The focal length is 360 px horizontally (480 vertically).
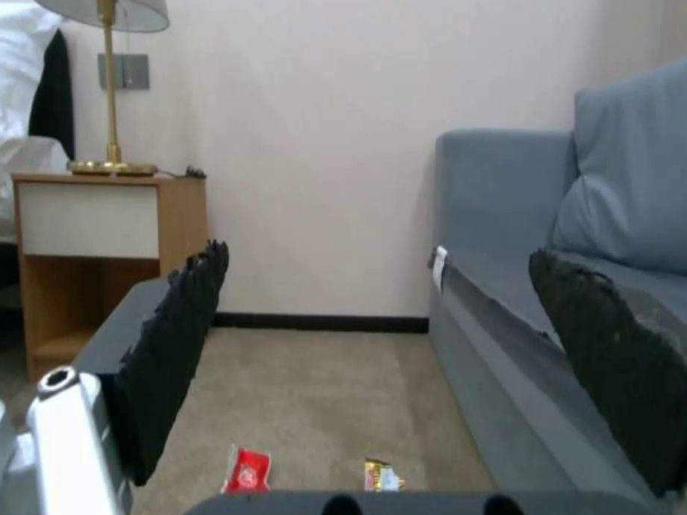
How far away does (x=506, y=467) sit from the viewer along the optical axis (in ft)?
2.148

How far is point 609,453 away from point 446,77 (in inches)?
45.20

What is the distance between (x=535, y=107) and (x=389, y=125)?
1.762 ft

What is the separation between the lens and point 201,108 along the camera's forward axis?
1339mm

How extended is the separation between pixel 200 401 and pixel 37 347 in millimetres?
510

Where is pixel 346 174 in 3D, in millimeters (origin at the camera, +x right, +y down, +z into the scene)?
(12, -235, 1357)

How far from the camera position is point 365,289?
1401mm

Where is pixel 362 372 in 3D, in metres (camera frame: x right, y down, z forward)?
(0.059, 0.274, 1.139)

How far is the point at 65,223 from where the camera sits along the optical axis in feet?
3.195

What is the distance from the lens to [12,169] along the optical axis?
3.434 feet

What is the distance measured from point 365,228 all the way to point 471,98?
1.729ft

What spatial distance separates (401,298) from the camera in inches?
55.31

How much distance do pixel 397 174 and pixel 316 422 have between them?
0.757 meters

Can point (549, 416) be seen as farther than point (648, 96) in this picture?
No

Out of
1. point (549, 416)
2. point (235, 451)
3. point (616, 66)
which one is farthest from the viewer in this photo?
point (616, 66)

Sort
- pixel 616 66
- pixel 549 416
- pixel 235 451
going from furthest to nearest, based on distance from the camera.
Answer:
1. pixel 616 66
2. pixel 235 451
3. pixel 549 416

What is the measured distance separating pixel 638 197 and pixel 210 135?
1340mm

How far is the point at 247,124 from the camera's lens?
1344 millimetres

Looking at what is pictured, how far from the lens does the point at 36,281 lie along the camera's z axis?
102.1 cm

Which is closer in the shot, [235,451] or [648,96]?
[235,451]

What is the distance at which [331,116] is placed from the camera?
1.338m

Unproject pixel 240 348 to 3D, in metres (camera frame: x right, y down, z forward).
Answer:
(-0.359, 0.238, 1.259)
